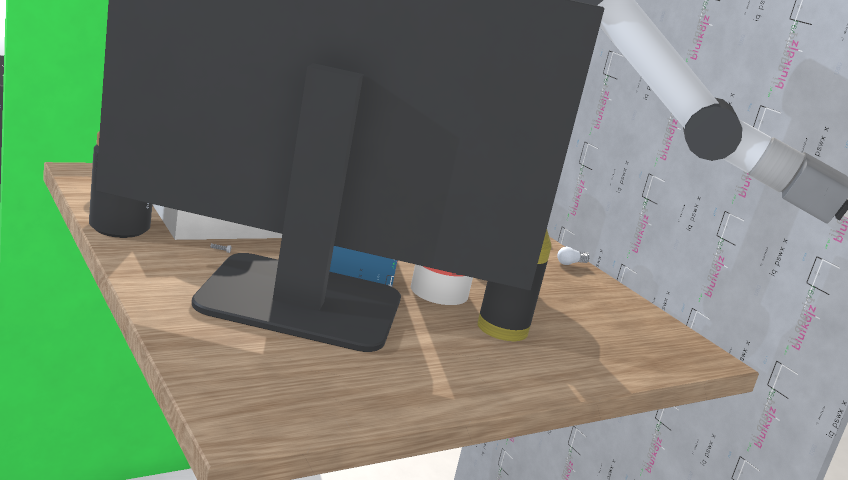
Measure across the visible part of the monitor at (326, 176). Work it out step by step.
True span ≈ 52.2 cm
Opposite edges: (97, 176), (560, 176)
Apparent span = 560 - 97 = 463 px
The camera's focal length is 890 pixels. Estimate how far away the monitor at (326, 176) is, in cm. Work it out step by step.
Distance from the camera = focal length * true span / apparent span = 890 * 52.2 / 463 = 100.3 cm
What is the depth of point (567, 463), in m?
1.755
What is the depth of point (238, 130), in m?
0.981
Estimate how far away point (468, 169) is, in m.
0.965
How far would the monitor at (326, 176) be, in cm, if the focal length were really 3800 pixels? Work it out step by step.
Distance from the camera = focal length * true span / apparent span = 3800 * 52.2 / 463 = 428.4 cm
